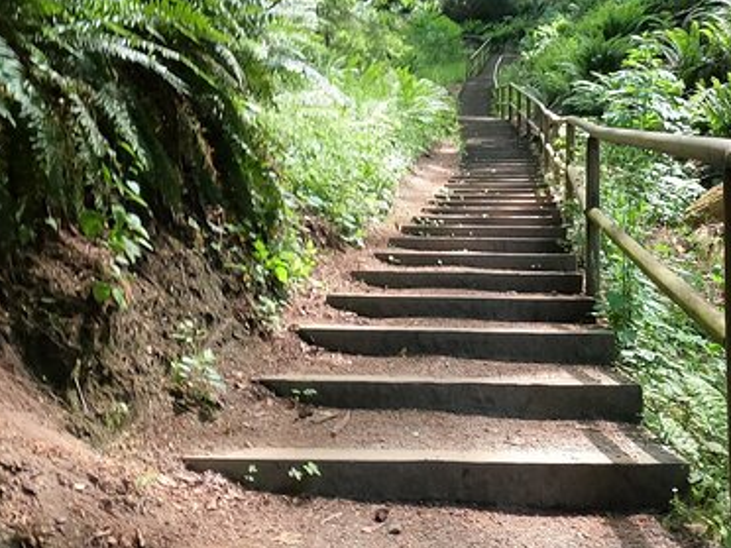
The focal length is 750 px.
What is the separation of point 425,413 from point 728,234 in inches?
55.9

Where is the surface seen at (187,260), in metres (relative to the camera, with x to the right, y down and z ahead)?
(-0.68, -0.06, 3.04)

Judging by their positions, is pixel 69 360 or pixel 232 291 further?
pixel 232 291

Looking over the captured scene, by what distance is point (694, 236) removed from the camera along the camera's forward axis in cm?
460

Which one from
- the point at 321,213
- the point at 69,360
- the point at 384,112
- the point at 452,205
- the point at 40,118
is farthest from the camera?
the point at 384,112

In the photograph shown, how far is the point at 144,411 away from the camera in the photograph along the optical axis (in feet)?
8.30

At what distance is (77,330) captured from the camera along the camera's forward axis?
2383mm

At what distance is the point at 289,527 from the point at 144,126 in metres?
1.38

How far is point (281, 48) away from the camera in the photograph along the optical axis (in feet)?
10.5

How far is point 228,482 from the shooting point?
2436 millimetres

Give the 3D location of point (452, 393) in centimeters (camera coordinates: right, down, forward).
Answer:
(35, 47, 295)

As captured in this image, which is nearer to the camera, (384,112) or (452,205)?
(452,205)

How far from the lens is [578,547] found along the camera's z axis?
6.82 ft

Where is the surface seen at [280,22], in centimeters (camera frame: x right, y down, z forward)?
(-34, -102, 308)

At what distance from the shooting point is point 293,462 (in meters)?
2.45

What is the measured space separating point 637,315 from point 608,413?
2.46 feet

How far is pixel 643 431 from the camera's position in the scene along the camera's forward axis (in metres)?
2.63

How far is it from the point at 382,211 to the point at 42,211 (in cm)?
377

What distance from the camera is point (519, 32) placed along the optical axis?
99.7 ft

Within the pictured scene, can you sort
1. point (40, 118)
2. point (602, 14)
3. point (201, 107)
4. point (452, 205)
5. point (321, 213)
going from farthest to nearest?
point (602, 14) → point (452, 205) → point (321, 213) → point (201, 107) → point (40, 118)

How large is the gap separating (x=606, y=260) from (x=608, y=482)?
206 cm

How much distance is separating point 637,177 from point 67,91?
387cm

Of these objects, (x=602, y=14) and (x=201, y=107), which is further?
(x=602, y=14)
